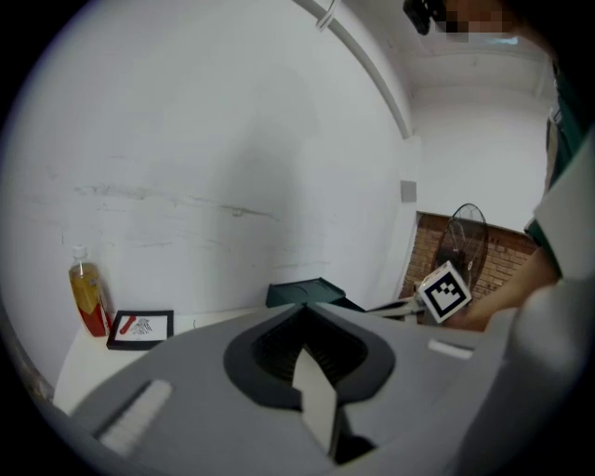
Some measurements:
- which is deeper pixel (225, 138) or pixel (320, 207)
- pixel (320, 207)
- Estimate the distance from the camera to pixel (197, 222).
- 27.0cm
- What's the depth of pixel (308, 203) in this frame?
- 45.4cm
- closest to cam between pixel (414, 235) and pixel (262, 270)?
- pixel (262, 270)
- Give me the range from the camera to pixel (223, 300).
- 33.7cm
